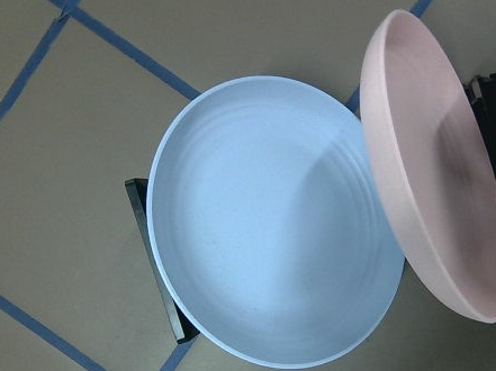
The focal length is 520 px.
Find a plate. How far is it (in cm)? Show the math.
Pixel: (278, 254)
Opposite edges: (222, 84), (314, 364)
Span in pixels = √((314 - 222)² + (364 - 84)²) = 295 px
Actual span ≈ 19.6 cm
Distance from the camera = focal length × actual span / span in pixels = 520 × 19.6 / 295 = 34.5 cm
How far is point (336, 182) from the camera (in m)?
0.379
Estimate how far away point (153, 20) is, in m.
0.402
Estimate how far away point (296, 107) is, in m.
0.369
